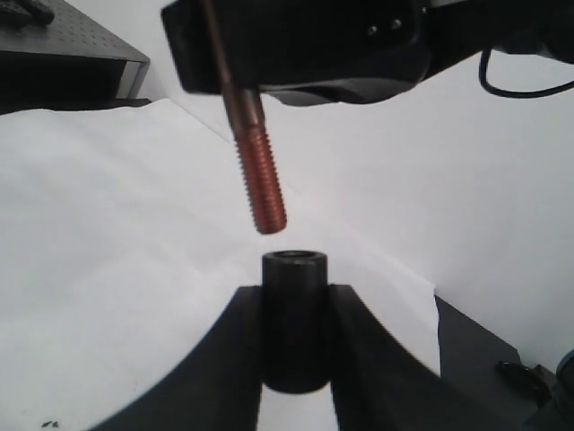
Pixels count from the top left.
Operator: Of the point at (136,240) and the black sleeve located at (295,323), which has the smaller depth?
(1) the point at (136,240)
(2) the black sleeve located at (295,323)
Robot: (2) the black sleeve located at (295,323)
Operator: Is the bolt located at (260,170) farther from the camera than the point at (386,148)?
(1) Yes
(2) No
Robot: (2) No
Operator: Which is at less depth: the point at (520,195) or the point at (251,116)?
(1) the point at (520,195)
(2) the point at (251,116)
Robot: (2) the point at (251,116)
